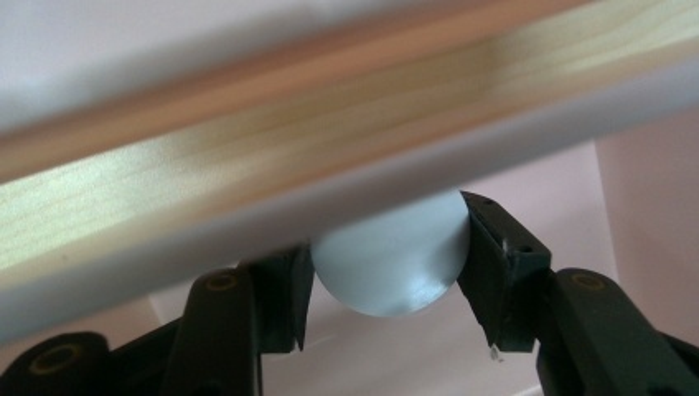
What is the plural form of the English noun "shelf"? The plural is "shelves".
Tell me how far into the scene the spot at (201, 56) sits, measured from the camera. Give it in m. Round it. 0.11 metres
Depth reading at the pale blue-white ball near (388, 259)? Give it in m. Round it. 0.09 metres
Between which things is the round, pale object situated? The round, pale object is between the two black gripper fingers.
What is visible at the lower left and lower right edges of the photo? Those are the black jaws of what appears to be a gripper.
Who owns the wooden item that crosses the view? The photo does not show who owns the wooden item.
